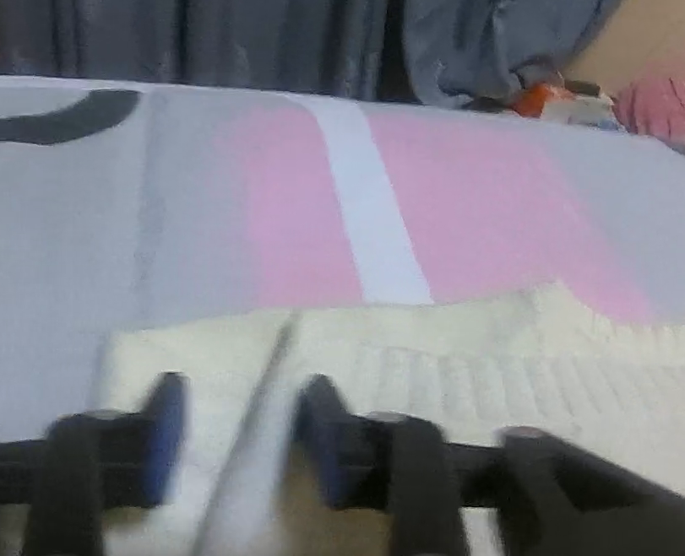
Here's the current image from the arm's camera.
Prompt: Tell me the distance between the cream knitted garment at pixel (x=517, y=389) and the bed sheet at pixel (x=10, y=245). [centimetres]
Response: roughly 17.8 centimeters

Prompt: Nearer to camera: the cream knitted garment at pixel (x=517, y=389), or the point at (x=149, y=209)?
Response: the cream knitted garment at pixel (x=517, y=389)

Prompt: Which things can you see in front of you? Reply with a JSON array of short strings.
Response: ["cream knitted fabric", "grey, pink and white patterned sheet", "dark grey fabric in the background", "small orange item", "pink-red fabric", "black gripper fingers"]

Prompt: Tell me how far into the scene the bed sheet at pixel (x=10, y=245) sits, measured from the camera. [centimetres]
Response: roughly 20.1 centimeters

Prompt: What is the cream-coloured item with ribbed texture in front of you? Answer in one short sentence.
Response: It is a piece of cream knitted fabric, probably a garment.

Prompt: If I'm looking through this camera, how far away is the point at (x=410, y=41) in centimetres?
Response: roughly 103.4 centimeters

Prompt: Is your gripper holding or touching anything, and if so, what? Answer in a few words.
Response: Possibly touching cream fabric; grip unclear.

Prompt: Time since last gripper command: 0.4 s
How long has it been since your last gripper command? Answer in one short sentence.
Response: It has been 0.4 s since my last gripper command.

